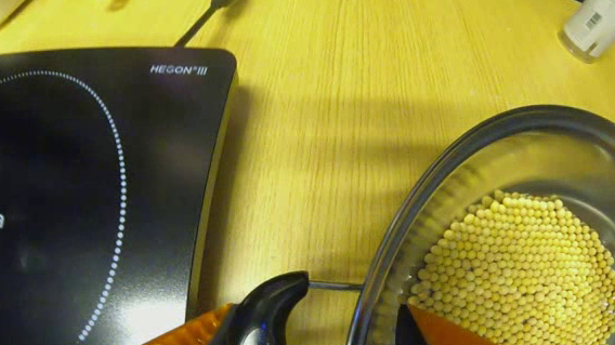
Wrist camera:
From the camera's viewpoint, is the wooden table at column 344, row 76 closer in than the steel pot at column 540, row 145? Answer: No.
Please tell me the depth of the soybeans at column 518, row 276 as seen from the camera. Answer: 17.0 cm.
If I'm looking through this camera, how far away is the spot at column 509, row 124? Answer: 13.2 cm.
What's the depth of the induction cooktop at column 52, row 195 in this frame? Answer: 13.8 cm.
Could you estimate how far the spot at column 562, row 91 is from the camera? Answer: 25.0 cm.
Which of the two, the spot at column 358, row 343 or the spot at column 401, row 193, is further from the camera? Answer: The spot at column 401, row 193.
